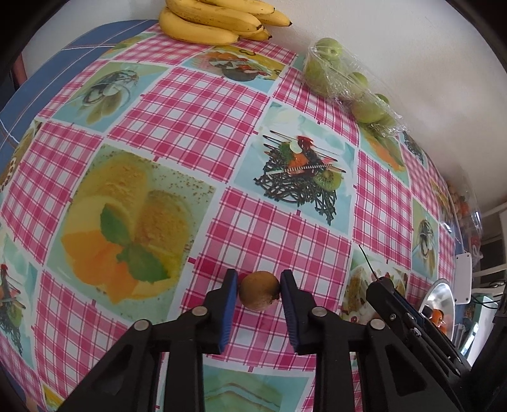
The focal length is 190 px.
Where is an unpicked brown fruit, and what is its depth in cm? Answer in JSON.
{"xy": [259, 288], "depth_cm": 11.0}
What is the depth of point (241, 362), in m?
0.111
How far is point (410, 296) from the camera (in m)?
0.179
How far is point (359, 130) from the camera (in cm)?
21.8
